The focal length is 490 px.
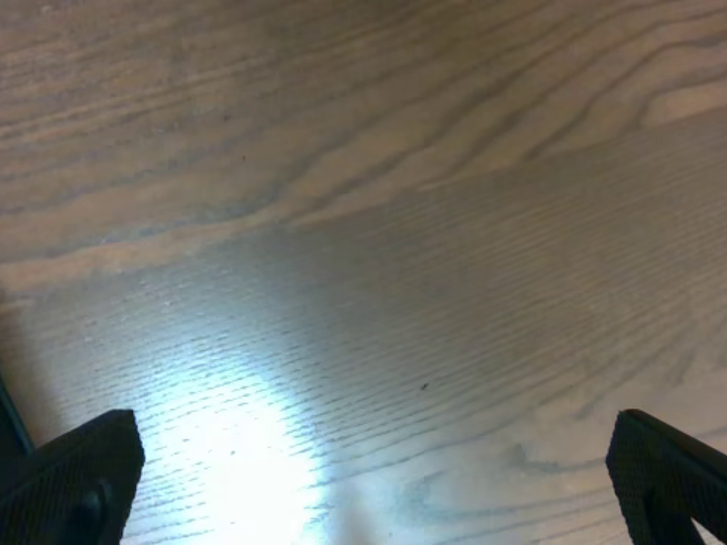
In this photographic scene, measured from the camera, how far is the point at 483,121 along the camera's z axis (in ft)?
0.920

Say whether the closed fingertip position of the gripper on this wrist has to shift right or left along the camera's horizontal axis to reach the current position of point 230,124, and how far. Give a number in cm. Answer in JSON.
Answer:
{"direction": "left", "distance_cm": 7.1}

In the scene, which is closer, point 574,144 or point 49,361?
point 49,361

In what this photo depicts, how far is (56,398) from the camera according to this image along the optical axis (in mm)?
273

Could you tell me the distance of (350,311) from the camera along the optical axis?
29.0cm

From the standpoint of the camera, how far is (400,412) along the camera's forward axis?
0.308 m

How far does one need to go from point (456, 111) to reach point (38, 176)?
0.733ft

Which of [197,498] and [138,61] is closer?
[138,61]

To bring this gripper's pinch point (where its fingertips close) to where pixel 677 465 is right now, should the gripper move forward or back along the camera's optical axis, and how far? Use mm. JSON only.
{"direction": "back", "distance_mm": 21}

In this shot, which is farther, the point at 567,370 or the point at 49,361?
the point at 567,370

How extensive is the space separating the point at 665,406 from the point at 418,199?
0.234 metres

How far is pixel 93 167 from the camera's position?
0.253 meters

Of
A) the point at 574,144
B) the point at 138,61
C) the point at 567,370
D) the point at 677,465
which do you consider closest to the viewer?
the point at 677,465

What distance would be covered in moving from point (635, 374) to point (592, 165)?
0.147m

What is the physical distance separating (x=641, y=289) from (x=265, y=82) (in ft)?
0.875

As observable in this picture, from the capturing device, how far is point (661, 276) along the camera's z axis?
1.048 ft

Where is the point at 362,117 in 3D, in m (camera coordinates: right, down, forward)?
(0.000, -0.085, 0.269)

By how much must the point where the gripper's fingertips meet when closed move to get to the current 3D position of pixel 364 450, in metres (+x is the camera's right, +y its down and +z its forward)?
(-0.001, 0.078, 0.215)

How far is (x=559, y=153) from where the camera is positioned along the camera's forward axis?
0.956ft

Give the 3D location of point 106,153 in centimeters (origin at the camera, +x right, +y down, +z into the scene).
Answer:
(-13.2, -6.1, 25.3)

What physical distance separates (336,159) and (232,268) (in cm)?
8.4

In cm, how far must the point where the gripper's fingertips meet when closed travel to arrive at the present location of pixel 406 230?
20.1

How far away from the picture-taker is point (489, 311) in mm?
305

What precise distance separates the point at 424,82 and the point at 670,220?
0.184 m

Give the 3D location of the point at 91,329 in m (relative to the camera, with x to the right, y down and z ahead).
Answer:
(-0.148, 0.031, 0.269)

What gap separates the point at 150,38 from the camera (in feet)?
0.805

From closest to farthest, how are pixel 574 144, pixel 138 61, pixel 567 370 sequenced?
pixel 138 61 < pixel 574 144 < pixel 567 370
